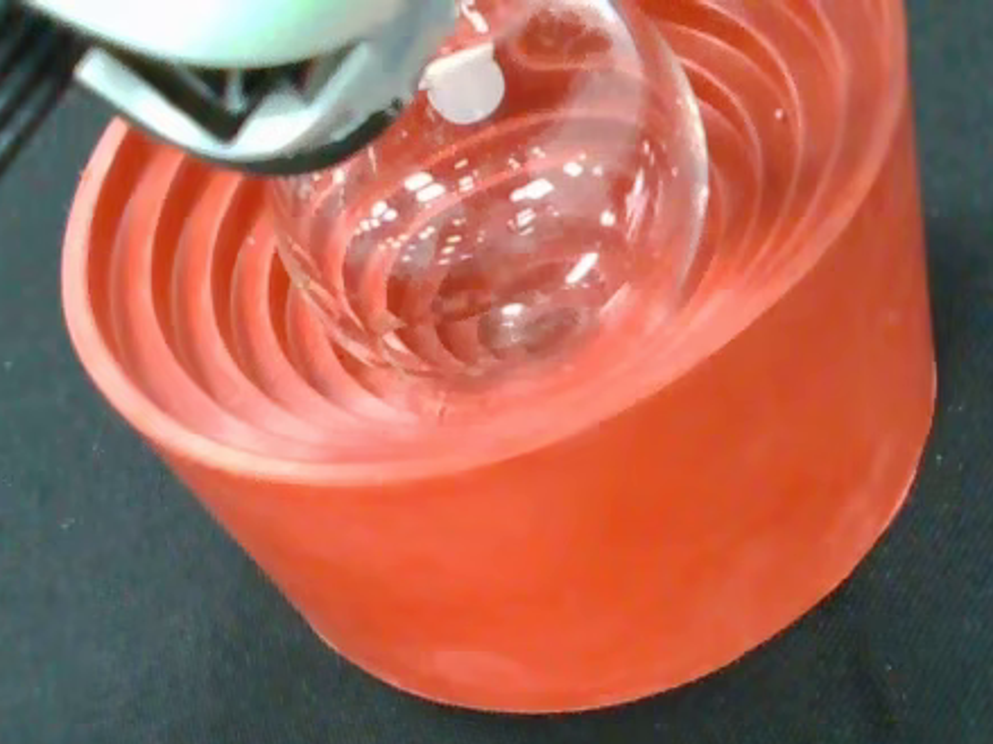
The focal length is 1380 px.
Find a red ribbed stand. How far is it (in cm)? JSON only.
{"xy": [550, 476], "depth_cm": 12.7}
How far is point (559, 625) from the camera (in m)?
0.15
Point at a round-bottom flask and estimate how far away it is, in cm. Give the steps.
Pixel: (507, 204)
Edge pixels: (357, 355), (675, 60)
Apparent size = sqrt((675 - 357)**2 + (355 - 60)**2) = 434 px
True size ~ 4.7 cm
Distance from the camera = focal length * true size / apparent size = 1380 * 4.7 / 434 = 14.9 cm
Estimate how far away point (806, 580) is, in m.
0.16
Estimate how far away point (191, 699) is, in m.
0.18
